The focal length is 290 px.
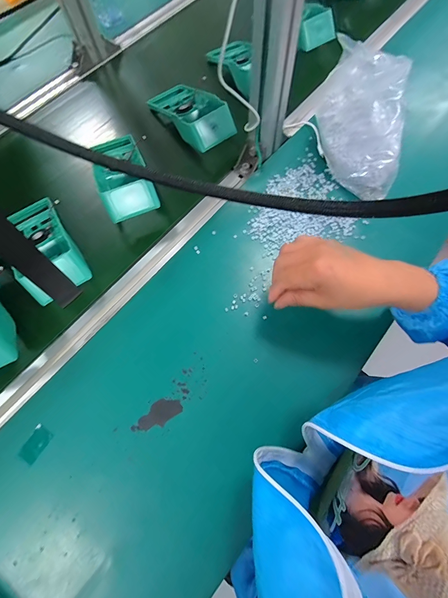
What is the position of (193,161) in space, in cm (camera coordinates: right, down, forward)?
(-5.4, -24.5, 51.4)

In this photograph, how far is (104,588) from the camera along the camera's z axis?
298mm

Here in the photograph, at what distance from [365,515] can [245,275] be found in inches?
11.46

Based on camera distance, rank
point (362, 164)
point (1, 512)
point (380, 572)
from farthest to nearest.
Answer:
point (362, 164) > point (1, 512) > point (380, 572)

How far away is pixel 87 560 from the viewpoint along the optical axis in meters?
0.305

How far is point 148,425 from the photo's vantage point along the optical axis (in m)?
0.353

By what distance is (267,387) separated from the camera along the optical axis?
36.6 centimetres

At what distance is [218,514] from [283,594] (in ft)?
0.422

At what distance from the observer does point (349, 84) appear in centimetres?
42.2

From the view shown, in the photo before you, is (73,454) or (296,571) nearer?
(296,571)

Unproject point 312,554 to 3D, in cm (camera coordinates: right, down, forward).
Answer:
(6.3, 18.3, 20.7)

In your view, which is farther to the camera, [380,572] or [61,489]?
[61,489]

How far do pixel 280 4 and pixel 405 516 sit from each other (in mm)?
490

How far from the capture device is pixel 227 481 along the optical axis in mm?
332

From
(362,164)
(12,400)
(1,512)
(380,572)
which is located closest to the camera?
(380,572)

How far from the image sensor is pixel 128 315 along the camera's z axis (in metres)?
0.403

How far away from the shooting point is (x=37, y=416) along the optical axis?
35.6cm

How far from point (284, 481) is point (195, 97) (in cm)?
62.4

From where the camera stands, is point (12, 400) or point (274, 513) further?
point (12, 400)

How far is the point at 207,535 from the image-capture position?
0.311 metres

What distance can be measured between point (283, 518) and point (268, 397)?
146 millimetres

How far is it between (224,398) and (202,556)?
6.27 inches

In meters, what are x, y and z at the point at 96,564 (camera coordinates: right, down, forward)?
(-0.135, 0.280, 0.304)
